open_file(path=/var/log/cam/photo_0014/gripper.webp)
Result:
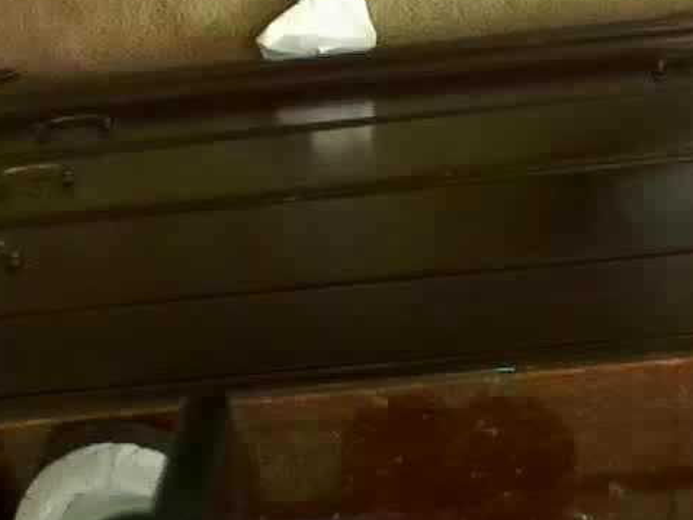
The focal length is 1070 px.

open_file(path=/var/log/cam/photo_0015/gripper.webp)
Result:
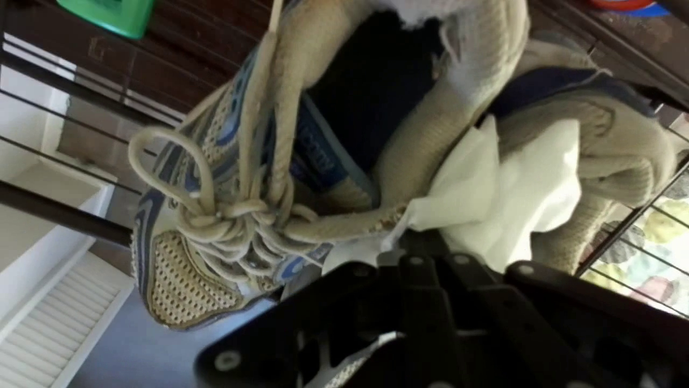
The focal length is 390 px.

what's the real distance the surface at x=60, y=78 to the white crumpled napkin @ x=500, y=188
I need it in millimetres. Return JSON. {"value_mm": 423}
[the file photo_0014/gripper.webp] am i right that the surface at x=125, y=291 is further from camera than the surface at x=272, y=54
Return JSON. {"value": false}
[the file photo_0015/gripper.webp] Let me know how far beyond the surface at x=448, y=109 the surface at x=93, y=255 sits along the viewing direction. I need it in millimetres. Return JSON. {"value_mm": 1414}
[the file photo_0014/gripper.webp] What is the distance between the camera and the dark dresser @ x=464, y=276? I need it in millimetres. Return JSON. {"value_mm": 557}
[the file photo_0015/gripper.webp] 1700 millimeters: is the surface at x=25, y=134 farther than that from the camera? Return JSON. {"value": false}
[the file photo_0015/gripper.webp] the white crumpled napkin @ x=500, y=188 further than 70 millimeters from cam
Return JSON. {"value": true}
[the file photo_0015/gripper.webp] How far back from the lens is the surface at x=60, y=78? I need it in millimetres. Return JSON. {"value_mm": 381}
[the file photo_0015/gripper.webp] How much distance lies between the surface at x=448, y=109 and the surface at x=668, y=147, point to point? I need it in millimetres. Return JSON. {"value_mm": 84}
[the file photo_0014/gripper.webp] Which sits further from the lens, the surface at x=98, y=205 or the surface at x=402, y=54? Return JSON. {"value": "surface at x=402, y=54"}
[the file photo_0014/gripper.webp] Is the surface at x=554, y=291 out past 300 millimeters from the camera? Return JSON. {"value": true}
